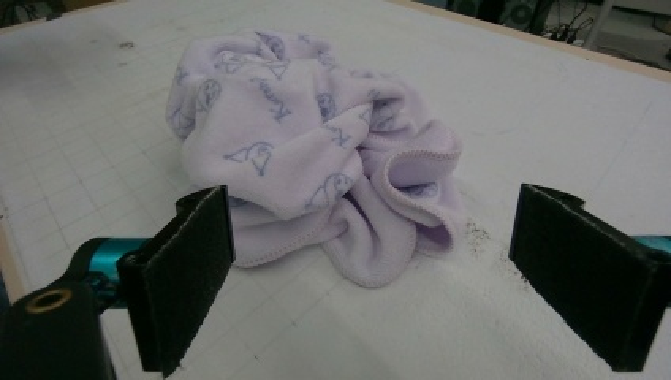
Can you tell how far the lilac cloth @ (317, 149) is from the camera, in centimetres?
16.1cm
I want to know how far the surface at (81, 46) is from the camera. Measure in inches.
17.0in
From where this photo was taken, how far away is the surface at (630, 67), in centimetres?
35.1cm
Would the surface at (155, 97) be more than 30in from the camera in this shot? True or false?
False
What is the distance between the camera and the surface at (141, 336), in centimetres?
6.3cm
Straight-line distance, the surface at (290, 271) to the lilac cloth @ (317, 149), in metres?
0.074m
